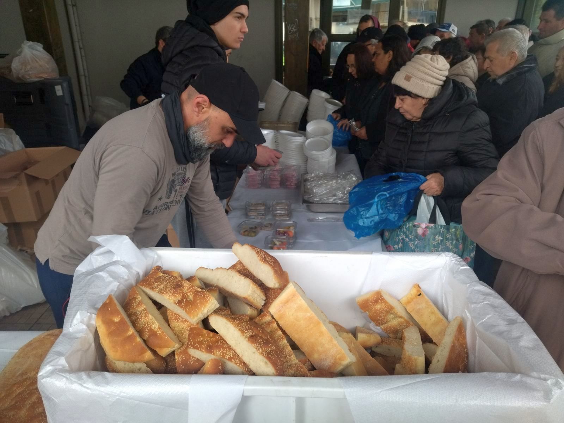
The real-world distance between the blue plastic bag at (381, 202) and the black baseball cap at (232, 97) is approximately 3 ft.
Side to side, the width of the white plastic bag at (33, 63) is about 1 ft.
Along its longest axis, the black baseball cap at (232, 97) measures 1 ft.
